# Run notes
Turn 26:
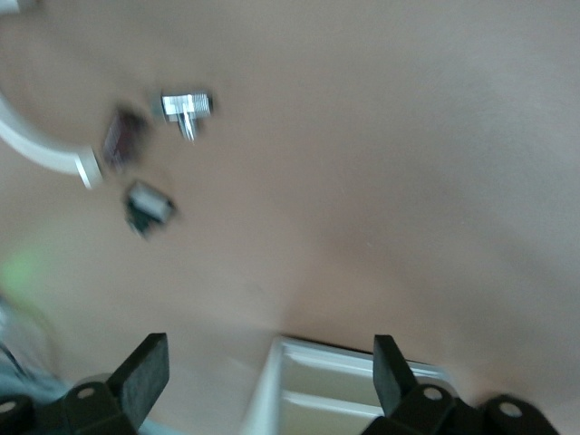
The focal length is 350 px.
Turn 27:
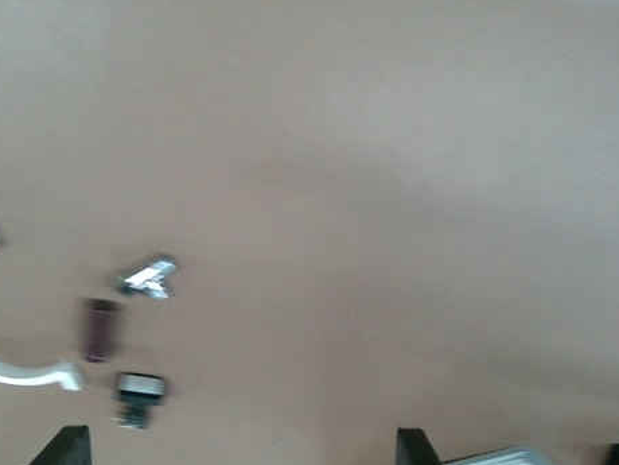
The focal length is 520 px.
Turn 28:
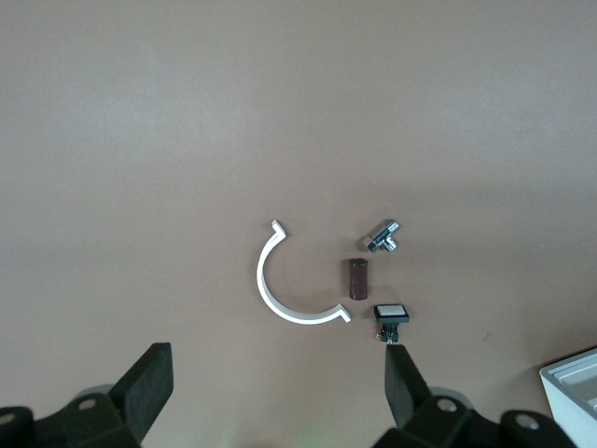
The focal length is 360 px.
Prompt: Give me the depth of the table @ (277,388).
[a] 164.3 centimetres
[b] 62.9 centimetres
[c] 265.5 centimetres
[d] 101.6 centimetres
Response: b

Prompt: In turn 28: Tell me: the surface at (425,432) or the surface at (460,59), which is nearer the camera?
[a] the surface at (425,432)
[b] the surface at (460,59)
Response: a

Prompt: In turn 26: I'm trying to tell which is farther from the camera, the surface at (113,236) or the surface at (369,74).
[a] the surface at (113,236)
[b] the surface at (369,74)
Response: a

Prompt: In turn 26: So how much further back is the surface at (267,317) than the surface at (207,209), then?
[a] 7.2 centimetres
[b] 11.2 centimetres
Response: b

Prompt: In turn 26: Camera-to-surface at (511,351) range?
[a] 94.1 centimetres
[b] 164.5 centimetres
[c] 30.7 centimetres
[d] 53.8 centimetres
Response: d

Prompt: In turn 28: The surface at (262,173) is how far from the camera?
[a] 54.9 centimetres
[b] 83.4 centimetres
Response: a

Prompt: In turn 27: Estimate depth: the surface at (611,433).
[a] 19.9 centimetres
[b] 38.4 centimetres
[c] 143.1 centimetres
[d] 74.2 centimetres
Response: d

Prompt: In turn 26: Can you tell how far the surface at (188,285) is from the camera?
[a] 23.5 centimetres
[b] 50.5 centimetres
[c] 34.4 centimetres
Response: b

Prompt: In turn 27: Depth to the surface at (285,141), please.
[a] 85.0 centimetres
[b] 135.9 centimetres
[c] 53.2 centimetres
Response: c

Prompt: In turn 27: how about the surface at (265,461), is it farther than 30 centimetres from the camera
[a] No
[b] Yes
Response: b

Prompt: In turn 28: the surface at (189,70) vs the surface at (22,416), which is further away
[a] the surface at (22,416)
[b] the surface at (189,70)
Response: b

